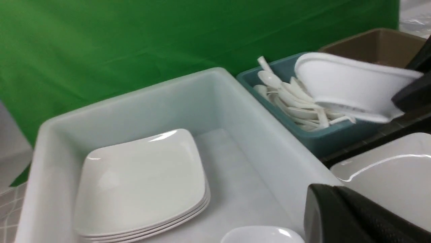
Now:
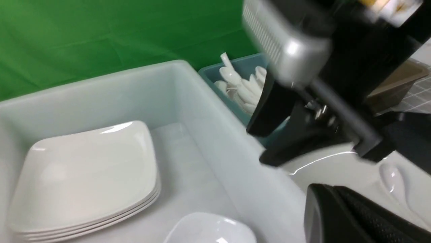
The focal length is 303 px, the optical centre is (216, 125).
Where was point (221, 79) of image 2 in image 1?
[261, 83]
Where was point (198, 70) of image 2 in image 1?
[235, 75]
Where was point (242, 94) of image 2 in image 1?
[284, 97]
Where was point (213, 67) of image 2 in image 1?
[251, 71]
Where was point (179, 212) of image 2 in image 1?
[228, 217]
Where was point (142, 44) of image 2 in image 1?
[182, 54]
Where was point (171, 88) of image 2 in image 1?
[212, 95]
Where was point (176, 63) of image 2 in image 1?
[214, 71]
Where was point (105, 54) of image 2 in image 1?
[148, 66]
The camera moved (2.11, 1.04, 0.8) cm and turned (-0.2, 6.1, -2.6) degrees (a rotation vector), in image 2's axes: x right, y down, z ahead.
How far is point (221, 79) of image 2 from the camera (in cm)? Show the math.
Match in image 1: (261, 83)
Lens distortion: small
Corrected for the turn = (261, 83) rotated by (0.2, -6.1, 2.6) degrees = (230, 84)
Disparity in x = 230 − 221 = 9 px, too small to triangulate
Depth ≈ 78.9 cm
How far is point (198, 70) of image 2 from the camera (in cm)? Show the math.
Match in image 1: (235, 75)
Lens distortion: small
Corrected for the turn = (235, 75) rotated by (0.2, -6.1, 2.6) degrees = (205, 74)
Disparity in x = 205 − 198 = 7 px, too small to triangulate
Depth ≈ 78.6 cm
